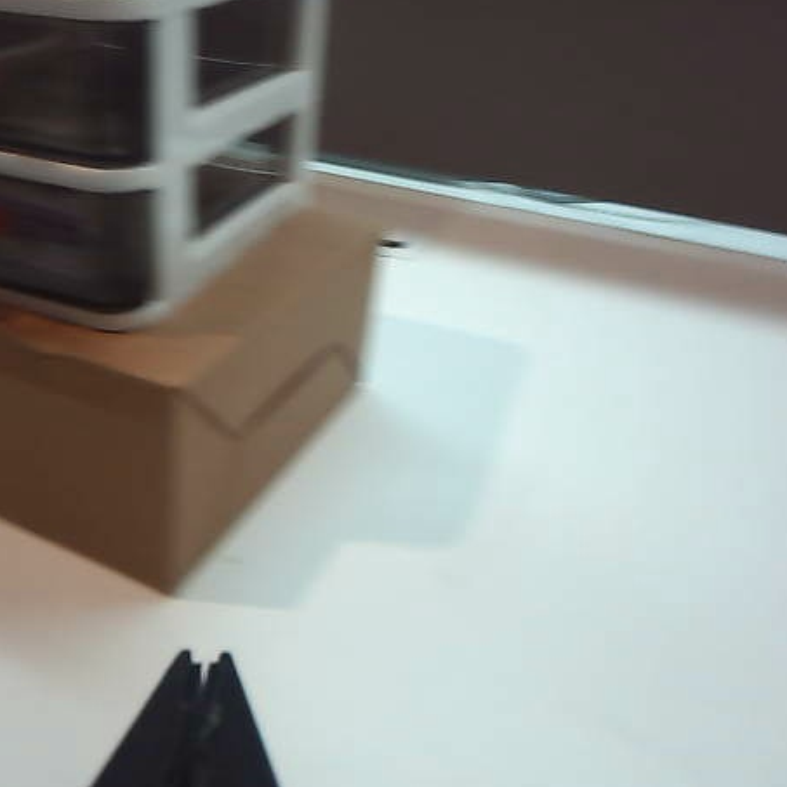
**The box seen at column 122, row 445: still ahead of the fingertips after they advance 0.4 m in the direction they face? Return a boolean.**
False

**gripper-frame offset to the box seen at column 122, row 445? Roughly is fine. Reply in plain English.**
Using the gripper's own axes, the move from the fingertips to the box seen at column 122, row 445 is 0.05 m left, 0.08 m down and 0.15 m forward.

